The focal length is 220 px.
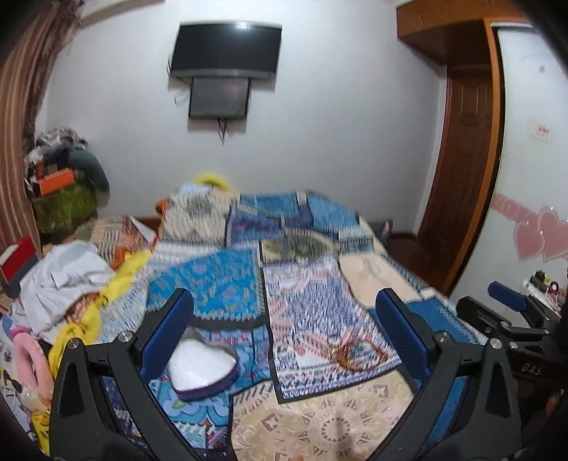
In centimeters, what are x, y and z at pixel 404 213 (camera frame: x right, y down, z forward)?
(127.8, -16.7, 207.0)

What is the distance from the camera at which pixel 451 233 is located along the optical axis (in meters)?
1.571

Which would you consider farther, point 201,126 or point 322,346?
point 201,126

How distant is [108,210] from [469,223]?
300.3 cm

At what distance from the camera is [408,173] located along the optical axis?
6.113 ft

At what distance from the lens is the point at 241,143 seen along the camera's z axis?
1.449 m

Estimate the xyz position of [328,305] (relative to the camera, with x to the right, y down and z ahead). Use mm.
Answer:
(70, 122, 331)

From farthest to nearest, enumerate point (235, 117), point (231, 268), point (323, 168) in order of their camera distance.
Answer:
point (323, 168)
point (235, 117)
point (231, 268)

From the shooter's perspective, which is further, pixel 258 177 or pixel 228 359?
pixel 258 177

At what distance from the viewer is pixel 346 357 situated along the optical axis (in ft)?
0.812

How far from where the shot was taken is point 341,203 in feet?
6.047

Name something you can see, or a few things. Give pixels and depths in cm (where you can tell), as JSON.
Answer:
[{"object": "cluttered stand", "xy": [64, 199]}, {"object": "wooden door", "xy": [458, 177], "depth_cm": 148.1}, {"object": "wall screen", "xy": [227, 46], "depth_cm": 104.6}, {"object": "heart-shaped box", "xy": [202, 371], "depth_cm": 21.7}, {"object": "bed", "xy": [302, 426]}]

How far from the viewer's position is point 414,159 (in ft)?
5.929

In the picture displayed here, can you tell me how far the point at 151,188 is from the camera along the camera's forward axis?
1414 millimetres

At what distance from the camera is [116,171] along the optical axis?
1.271 metres

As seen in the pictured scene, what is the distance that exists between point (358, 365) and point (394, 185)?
78.92 inches

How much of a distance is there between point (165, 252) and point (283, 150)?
120.1 cm

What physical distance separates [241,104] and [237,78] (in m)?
0.194
